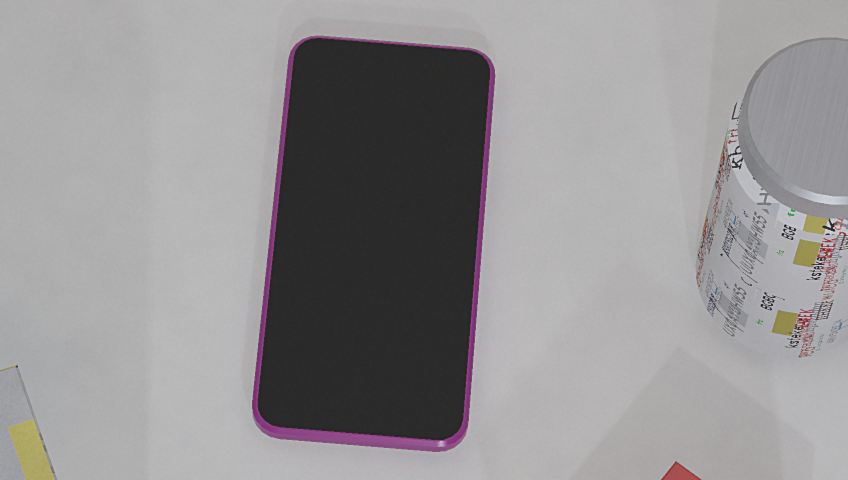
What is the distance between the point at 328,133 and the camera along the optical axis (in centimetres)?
126.2

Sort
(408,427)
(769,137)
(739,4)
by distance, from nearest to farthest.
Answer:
1. (769,137)
2. (408,427)
3. (739,4)

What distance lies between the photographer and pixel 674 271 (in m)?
1.25

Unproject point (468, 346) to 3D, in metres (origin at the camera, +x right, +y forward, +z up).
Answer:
(0.016, 1.228, -0.038)

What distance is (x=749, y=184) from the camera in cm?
114.0

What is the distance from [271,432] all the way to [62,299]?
0.09 m

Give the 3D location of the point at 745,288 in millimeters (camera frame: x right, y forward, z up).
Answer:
(112, 1195, -17)

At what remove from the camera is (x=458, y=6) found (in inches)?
50.97

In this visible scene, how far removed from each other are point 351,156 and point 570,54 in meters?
0.10

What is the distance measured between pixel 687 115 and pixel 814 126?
15.2 centimetres

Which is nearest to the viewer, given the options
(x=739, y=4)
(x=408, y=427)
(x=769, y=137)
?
(x=769, y=137)

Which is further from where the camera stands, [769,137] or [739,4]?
[739,4]

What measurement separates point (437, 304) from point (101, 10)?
0.18m

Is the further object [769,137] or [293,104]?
[293,104]

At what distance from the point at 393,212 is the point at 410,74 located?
0.187 ft

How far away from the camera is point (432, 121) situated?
4.150ft

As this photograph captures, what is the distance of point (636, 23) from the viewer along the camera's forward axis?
1.29 metres

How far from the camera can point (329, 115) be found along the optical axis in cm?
126.5

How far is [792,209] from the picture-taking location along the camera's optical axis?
113.5cm

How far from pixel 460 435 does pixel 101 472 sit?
12.8cm

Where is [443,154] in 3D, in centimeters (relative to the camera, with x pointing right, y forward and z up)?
(0.7, 126.0, 3.1)

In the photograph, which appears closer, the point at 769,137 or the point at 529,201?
the point at 769,137

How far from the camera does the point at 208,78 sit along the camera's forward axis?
1.28m
